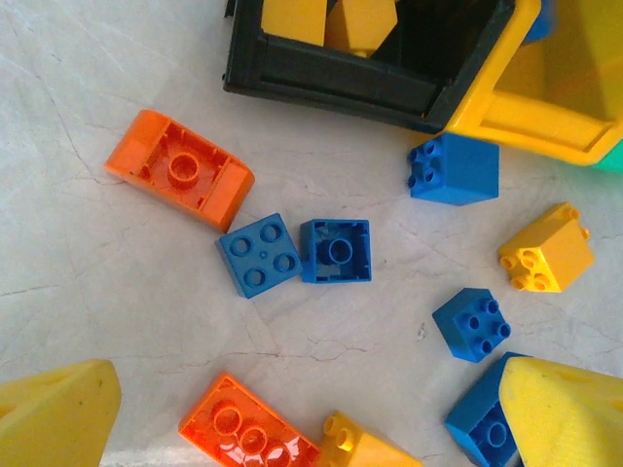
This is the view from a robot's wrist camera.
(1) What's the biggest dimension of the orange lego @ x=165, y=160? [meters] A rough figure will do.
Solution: 0.06 m
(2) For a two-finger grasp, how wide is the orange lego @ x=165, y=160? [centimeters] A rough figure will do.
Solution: 3 cm
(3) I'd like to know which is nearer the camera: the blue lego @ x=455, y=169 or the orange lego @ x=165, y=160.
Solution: the orange lego
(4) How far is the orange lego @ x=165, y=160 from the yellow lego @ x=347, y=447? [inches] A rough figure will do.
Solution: 6 in
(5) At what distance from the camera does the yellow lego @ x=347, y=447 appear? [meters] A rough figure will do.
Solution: 0.18 m
